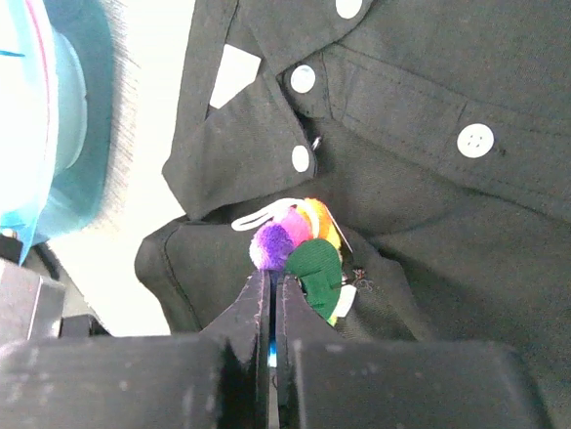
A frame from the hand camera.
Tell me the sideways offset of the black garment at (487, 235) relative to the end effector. The left/right gap between the gripper fingers and the black garment at (487, 235) measures 7.8 centimeters right.
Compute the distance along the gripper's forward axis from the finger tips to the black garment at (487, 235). Depth-wise, along the approach, the black garment at (487, 235) lies in front of the fingers by 0.8 centimeters.
